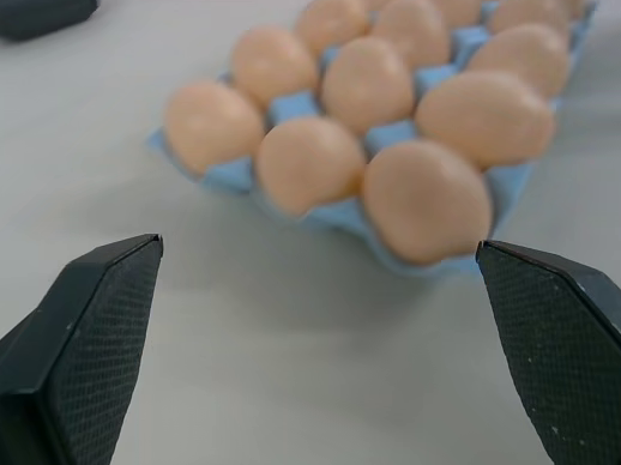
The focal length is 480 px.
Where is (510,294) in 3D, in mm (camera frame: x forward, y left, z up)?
(92, -38, -12)

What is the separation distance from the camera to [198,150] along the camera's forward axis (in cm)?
17.3

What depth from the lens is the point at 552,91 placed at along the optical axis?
19.9cm

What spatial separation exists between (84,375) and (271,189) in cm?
10.3

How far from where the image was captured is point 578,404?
0.232 ft

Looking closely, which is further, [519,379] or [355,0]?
[355,0]

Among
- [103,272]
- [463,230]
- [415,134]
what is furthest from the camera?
[415,134]

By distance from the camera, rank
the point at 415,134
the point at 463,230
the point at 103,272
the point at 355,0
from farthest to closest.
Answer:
1. the point at 355,0
2. the point at 415,134
3. the point at 463,230
4. the point at 103,272

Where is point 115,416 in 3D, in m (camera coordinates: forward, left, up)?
(0.073, 0.031, -0.029)

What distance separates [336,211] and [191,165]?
6.2 cm

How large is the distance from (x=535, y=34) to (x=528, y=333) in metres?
0.161

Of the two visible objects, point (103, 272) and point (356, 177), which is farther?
point (356, 177)

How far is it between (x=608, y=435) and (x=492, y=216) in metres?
0.099

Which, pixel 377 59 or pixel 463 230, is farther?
pixel 377 59

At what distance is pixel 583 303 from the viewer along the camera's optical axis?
7.0 cm

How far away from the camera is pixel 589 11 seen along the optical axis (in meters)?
0.250

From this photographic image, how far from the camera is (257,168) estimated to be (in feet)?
0.534

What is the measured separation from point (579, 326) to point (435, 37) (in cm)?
17.3

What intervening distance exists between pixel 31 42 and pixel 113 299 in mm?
358

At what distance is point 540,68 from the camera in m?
0.195

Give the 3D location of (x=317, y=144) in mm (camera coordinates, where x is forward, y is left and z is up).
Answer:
(155, -2, 29)

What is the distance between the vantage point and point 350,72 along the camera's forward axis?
18.6cm

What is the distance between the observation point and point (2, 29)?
32.2 cm
